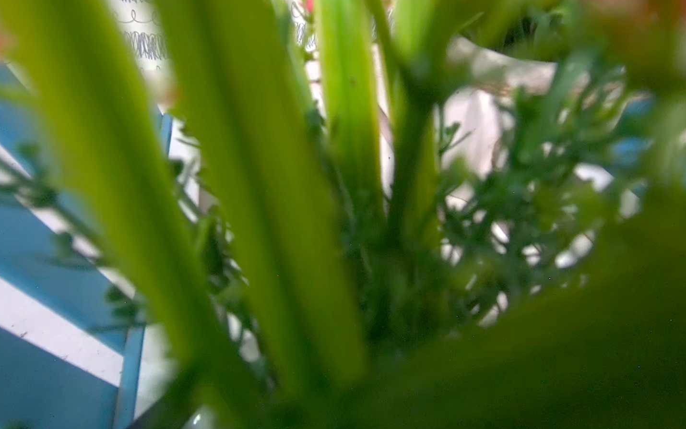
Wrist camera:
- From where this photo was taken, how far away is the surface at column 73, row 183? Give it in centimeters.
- 6 cm
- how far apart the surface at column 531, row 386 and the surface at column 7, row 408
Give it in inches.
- 5 in
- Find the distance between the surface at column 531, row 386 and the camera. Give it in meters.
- 0.05 m
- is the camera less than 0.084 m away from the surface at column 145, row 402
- No
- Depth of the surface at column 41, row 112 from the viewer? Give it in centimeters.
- 6 cm
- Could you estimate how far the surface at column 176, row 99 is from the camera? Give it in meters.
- 0.05 m
